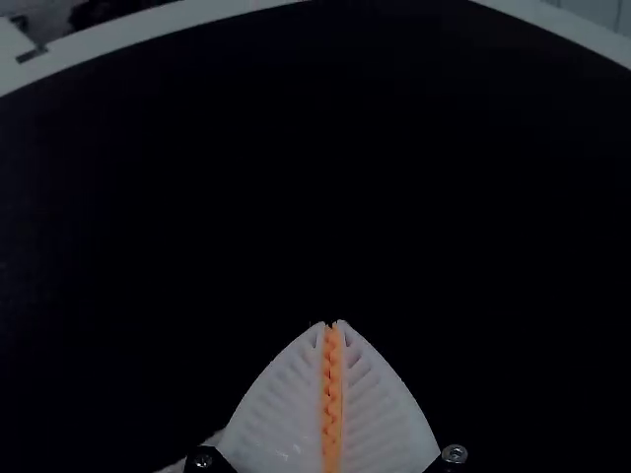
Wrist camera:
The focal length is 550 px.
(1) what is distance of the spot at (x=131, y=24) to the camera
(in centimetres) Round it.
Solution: ~61 centimeters.
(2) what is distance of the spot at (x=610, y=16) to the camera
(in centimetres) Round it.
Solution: ~269 centimeters.
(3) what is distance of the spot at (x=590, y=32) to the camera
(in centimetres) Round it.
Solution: ~71 centimeters.
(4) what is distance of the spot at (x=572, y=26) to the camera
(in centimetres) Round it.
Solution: ~72 centimeters.
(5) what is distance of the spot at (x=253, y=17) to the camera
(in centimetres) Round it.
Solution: ~60 centimeters.
